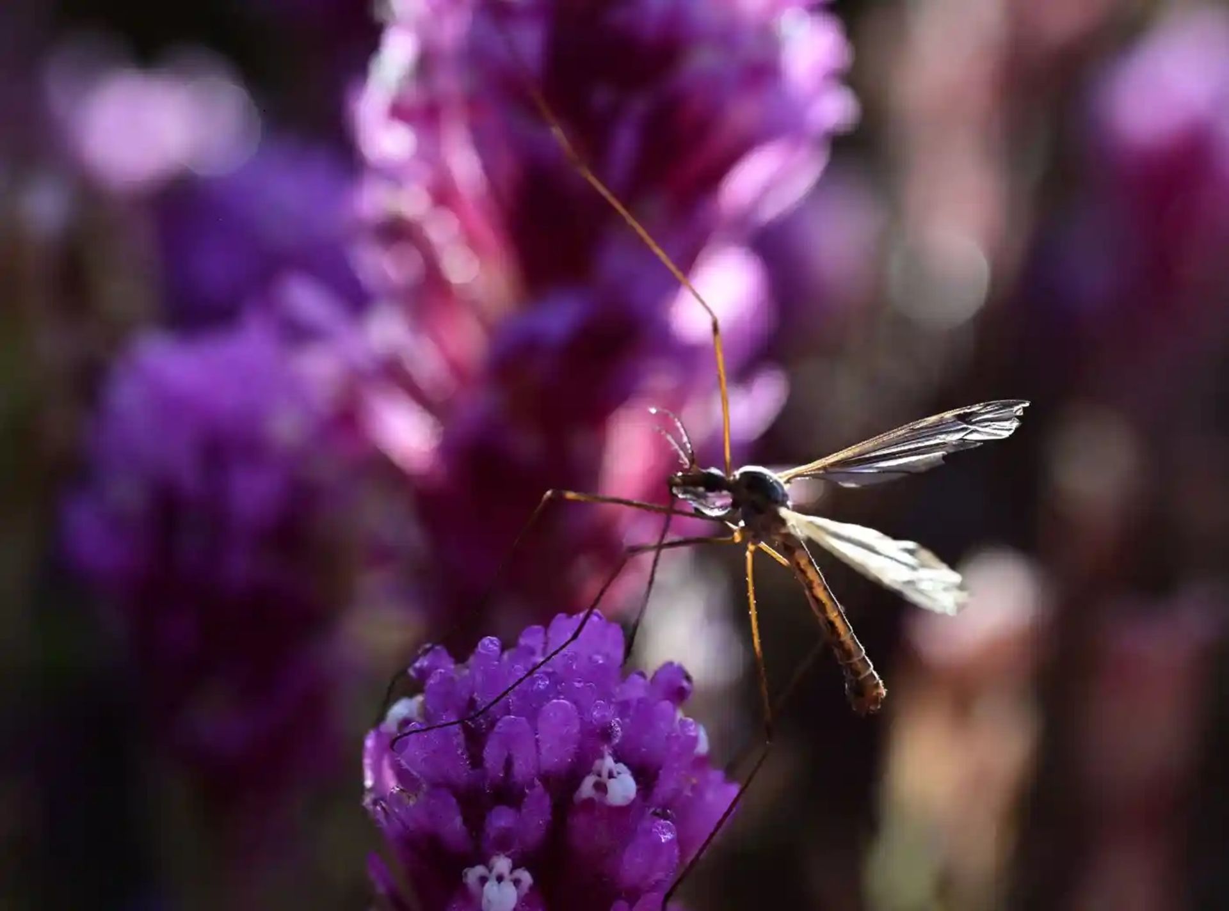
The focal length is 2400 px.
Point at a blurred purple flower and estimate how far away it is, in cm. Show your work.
Pixel: (219, 549)
Edges: (193, 339), (252, 796)
Apparent span = sqrt((252 - 193)^2 + (796 - 339)^2) = 461 px
Real span: about 3.0 cm
Distance = focal length * real span / apparent span = 2400 * 3.0 / 461 = 15.6 cm
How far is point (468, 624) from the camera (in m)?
0.143
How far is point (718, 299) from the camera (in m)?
0.152
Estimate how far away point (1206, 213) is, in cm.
20.8
